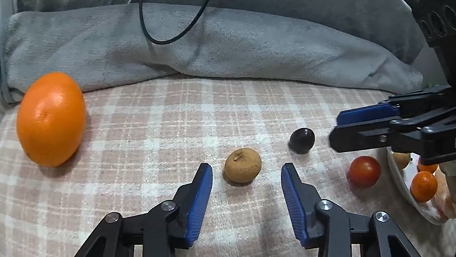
[request] If you push the pink checked cloth seen at x=149, y=129 toward the centre of the photo, on which side of it are you, right or left?
[A] left
[B] right
[reply] A
[request] Would nudging the small tan fruit seen at x=242, y=165 leftward in the camera's view give it more room from the red tomato seen at x=364, y=171?
[A] yes
[B] no
[reply] A
[request] Should a person facing the camera turn left to look at the white bowl seen at x=407, y=193?
[A] yes
[B] no
[reply] A
